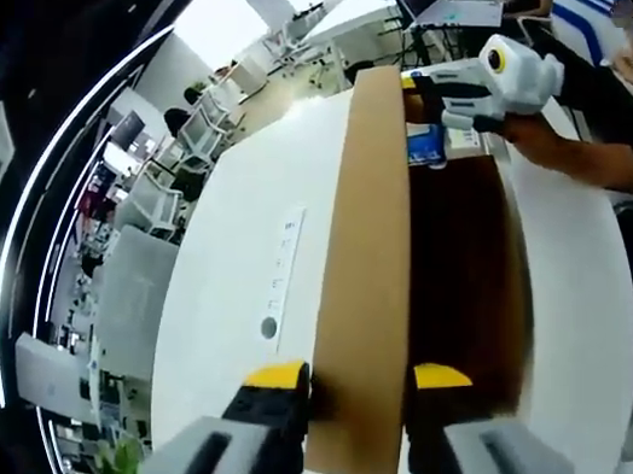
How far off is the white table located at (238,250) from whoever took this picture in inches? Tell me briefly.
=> Roughly 24.4 in from the viewpoint.
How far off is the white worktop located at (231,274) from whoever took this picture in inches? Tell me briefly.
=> Roughly 23.3 in from the viewpoint.
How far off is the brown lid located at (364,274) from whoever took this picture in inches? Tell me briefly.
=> Roughly 4.4 in from the viewpoint.
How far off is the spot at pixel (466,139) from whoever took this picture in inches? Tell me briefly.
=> Roughly 13.9 in from the viewpoint.
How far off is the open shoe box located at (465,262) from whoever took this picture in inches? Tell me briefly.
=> Roughly 11.0 in from the viewpoint.
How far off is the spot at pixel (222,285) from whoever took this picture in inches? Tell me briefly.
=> Roughly 23.5 in from the viewpoint.
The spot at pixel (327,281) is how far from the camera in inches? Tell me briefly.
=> About 4.7 in.
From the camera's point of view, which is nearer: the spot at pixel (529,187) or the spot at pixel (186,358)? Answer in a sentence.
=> The spot at pixel (529,187) is in front.
